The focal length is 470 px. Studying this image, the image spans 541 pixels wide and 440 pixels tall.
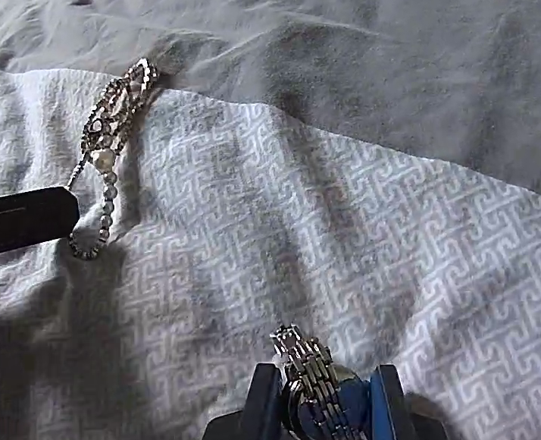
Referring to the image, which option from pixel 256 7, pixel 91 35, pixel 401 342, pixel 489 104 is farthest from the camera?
pixel 91 35

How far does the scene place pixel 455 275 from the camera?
0.415 feet

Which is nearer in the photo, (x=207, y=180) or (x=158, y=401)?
(x=158, y=401)

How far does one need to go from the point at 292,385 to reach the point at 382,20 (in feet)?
0.573

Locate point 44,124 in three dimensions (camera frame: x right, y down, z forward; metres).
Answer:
(-0.117, -0.050, 0.217)

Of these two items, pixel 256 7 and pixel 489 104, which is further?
pixel 256 7

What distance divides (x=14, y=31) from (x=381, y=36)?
0.299m

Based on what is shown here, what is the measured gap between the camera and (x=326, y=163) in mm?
159

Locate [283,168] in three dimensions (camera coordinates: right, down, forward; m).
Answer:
(0.004, -0.018, 0.161)

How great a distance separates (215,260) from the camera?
150 millimetres

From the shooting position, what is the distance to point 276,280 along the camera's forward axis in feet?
0.462

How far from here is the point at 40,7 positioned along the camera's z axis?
1.115 ft

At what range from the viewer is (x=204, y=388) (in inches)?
5.01

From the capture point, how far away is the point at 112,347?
0.462 feet

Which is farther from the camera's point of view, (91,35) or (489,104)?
(91,35)

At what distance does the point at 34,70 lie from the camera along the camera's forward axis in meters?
0.260

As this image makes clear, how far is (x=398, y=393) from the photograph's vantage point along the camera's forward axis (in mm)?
99

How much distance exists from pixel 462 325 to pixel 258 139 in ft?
0.315

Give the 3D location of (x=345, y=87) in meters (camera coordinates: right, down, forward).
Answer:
(0.029, -0.053, 0.179)

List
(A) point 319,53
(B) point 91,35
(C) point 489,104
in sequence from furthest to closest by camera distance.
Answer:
(B) point 91,35 > (A) point 319,53 > (C) point 489,104

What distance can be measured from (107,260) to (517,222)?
0.138m

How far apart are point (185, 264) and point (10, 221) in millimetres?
66
